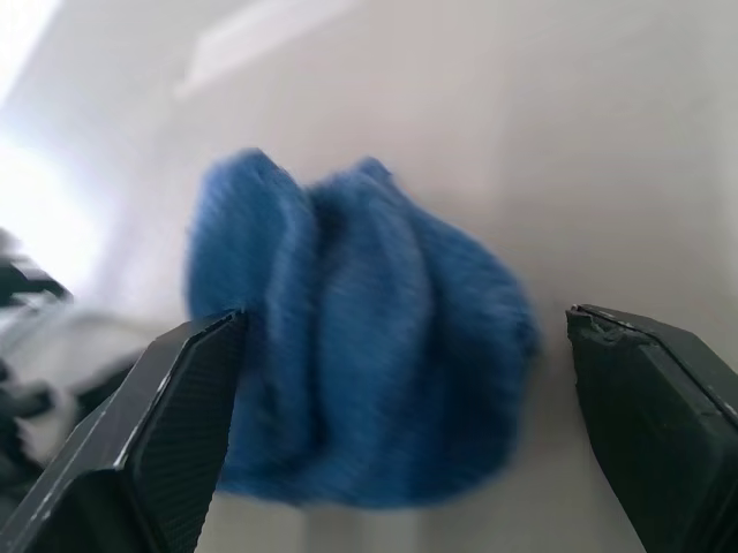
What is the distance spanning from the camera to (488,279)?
0.09 meters

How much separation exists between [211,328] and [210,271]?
0.03m

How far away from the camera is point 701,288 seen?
0.09 m

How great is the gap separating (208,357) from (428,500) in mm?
48

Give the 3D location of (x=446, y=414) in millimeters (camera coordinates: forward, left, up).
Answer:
(85, -15, -25)

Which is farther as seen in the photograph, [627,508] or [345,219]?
[345,219]

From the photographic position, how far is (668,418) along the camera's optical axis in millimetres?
65

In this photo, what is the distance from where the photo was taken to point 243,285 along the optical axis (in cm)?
10.2

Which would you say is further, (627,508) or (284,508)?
(284,508)

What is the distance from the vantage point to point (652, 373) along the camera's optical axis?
0.07 meters

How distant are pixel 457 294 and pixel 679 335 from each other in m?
0.04

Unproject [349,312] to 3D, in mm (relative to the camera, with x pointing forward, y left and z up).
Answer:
(89, 3, -7)

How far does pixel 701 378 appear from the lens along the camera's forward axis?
6.4cm

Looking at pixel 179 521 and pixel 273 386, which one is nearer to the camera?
pixel 179 521

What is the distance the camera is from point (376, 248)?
92mm

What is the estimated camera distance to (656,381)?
67 millimetres

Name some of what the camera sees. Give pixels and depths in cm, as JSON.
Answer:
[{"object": "blue sock", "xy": [358, 370], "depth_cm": 8.5}]
